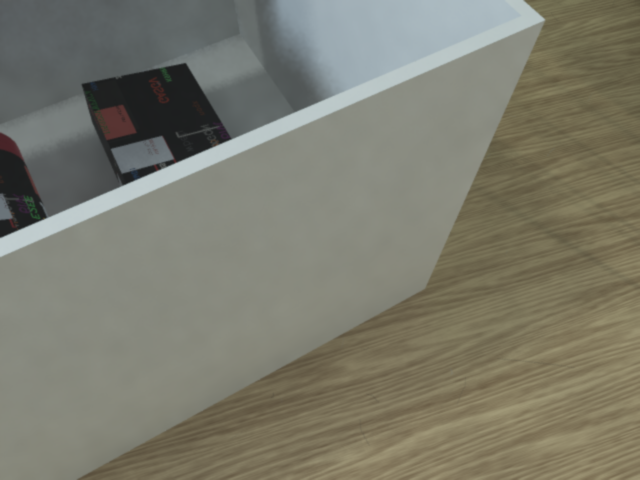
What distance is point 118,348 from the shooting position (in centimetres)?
19.2

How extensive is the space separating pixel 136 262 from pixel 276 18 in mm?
270

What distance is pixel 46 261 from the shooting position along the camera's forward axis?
0.433ft

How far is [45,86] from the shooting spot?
417 mm

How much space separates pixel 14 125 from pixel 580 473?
1.594 ft

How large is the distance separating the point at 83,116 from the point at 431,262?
0.314 m

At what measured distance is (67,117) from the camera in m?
0.427

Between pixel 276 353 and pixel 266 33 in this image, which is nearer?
pixel 276 353

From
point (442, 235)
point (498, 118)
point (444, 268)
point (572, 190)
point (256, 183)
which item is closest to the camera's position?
point (256, 183)

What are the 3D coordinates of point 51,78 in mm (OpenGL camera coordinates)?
(-219, 132, -414)

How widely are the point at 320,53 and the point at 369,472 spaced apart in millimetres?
258

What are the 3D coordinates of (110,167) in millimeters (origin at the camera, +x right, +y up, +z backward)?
(-166, 57, -402)

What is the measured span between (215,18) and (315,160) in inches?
13.68

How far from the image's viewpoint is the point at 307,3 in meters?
0.305

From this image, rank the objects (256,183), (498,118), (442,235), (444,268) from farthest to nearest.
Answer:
1. (444,268)
2. (442,235)
3. (498,118)
4. (256,183)

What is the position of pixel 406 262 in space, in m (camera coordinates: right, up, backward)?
(0.049, -0.013, -0.286)

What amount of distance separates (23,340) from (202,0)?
1.171 ft

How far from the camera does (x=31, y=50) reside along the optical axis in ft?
1.274

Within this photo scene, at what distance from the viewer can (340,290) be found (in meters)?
0.267

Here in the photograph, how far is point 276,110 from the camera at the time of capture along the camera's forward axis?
42.8 cm

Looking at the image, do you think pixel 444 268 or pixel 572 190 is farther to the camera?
pixel 572 190

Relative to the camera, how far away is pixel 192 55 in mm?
460

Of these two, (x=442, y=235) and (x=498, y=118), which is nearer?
(x=498, y=118)
